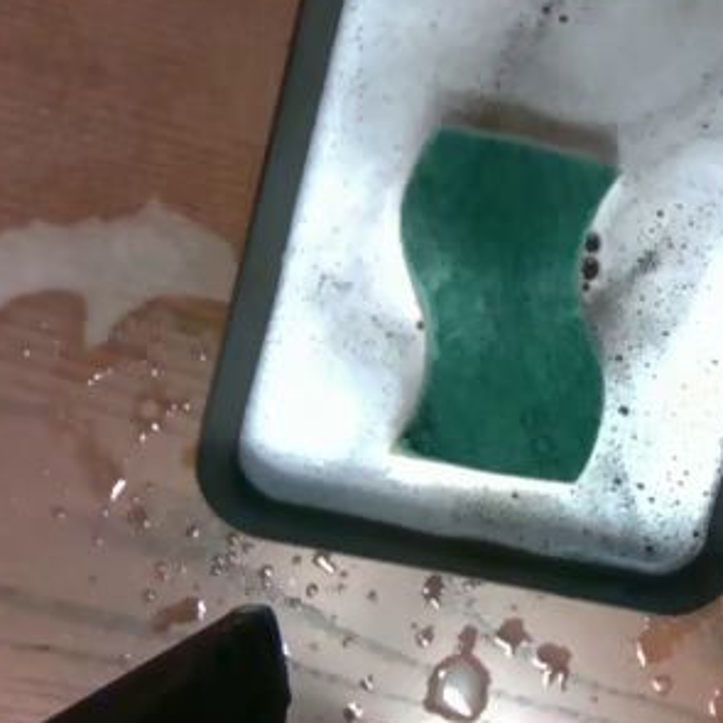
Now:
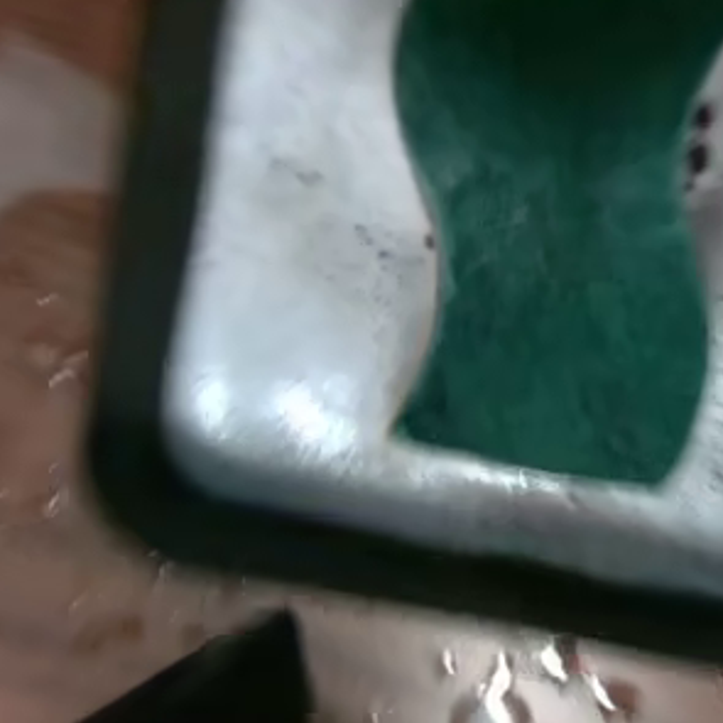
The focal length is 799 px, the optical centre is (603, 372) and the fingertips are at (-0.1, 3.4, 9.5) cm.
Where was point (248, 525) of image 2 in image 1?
[296, 516]
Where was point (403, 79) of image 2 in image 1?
[406, 224]
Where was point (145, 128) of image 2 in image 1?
[248, 257]
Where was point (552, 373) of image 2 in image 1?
[500, 404]
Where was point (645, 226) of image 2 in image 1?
[558, 310]
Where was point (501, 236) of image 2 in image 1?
[467, 318]
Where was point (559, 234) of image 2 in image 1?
[504, 315]
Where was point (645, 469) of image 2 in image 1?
[564, 467]
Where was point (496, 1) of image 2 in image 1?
[464, 178]
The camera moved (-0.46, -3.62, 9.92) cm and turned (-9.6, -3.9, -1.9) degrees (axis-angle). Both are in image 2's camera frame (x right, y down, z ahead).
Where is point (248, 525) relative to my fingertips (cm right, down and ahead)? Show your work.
Same point in image 1: (296, 516)
Lens distortion: small
With the camera's turn undone = (296, 516) rotated by (9.6, 3.9, 1.9) degrees = (359, 370)
Shift in y = 370 − 525 = -155 px
Pixels from centre = 370 − 372 = -2 px
Depth = (focal length × move down − pixels from centre × move ahead) / shift = (799 × (-3.62) − (-2) × 9.92) / (-155) = (-2892.38 − (-19.84)) / (-155) = -2872.54 / (-155) = 18.5 cm
Right of the camera = (x − centre x) × depth / focal length = (248 − 603) × 18.5 / 799 = -8.2 cm
Down from the camera = (y − centre y) × depth / focal length = (525 − 372) × 18.5 / 799 = 3.5 cm
Offset = (right, down, depth) − fingertips = (-8.2, 3.5, 18.5) − (-0.1, 3.4, 9.5) = (-8.1, 0.1, 9.0) cm
Is that point where the fingertips would close? no
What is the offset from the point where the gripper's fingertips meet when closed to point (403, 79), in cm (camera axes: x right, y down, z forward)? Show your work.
Same point in image 1: (406, 224)
Lens distortion: small
With the camera's turn undone = (406, 224) rotated by (9.6, 3.9, 1.9) degrees = (462, 77)
Shift in x = 462 − 403 = 59 px
Pixels from centre = 462 − 603 = -141 px
Depth = (focal length × move right − pixels from centre × move ahead) / shift = (799 × (-0.46) − (-141) × 9.92) / 59 = (-367.54 − (-1398.72)) / 59 = 1031.18 / 59 = 17.5 cm
Right of the camera = (x − centre x) × depth / focal length = (403 − 603) × 17.5 / 799 = -4.4 cm
Down from the camera = (y − centre y) × depth / focal length = (79 − 372) × 17.5 / 799 = -6.4 cm
Offset = (right, down, depth) − fingertips = (-4.4, -6.4, 17.5) − (-0.1, 3.4, 9.5) = (-4.3, -9.8, 8.0) cm
Is that point where the fingertips would close? no
